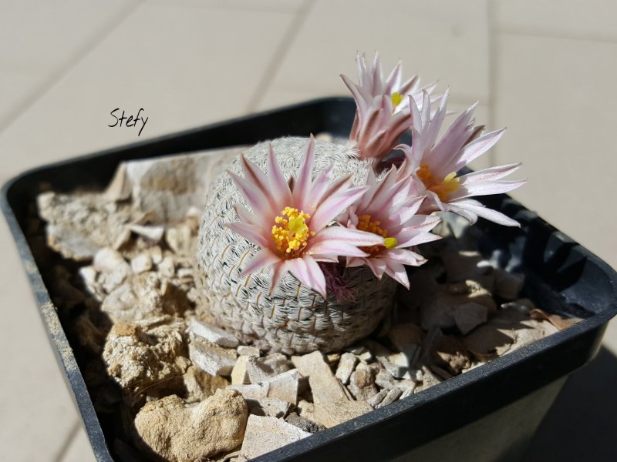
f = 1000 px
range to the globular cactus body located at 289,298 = 16.4 centimeters
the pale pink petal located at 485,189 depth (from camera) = 16.1 centimeters
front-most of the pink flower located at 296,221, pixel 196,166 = The pink flower located at 296,221
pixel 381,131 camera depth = 16.8 centimeters
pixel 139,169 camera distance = 21.9 centimeters
